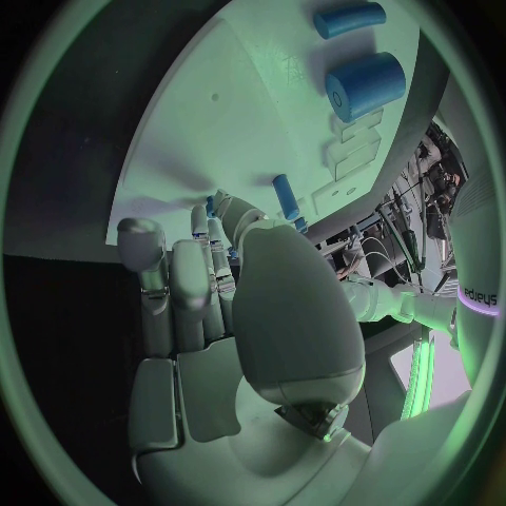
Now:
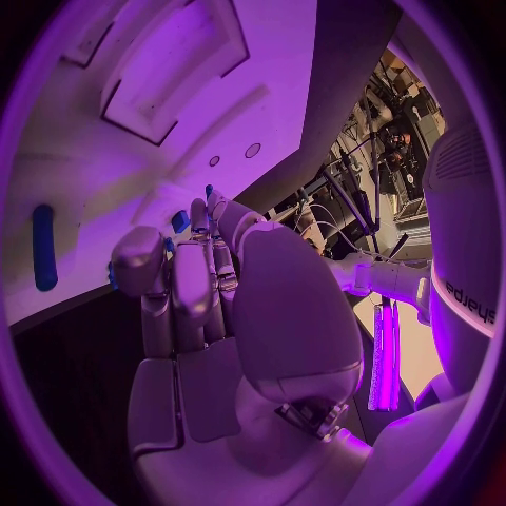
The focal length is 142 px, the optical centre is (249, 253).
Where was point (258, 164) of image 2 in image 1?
[347, 199]
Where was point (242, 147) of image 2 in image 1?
[347, 187]
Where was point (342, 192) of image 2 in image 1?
[393, 229]
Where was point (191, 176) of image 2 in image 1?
[321, 197]
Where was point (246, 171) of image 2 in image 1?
[340, 201]
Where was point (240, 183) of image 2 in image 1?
[332, 209]
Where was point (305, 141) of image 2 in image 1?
[373, 187]
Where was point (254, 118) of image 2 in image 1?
[358, 174]
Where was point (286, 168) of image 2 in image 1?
[357, 203]
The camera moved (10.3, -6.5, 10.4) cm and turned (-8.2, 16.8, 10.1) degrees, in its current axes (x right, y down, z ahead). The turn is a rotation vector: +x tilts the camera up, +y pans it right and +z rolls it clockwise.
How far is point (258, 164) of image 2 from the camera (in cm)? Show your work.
In image 1: (347, 199)
Lens distortion: too large to triangulate
Depth by eye ~ 20.6 cm
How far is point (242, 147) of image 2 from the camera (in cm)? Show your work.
In image 1: (347, 187)
Lens distortion: too large to triangulate
Depth by eye ~ 14.4 cm
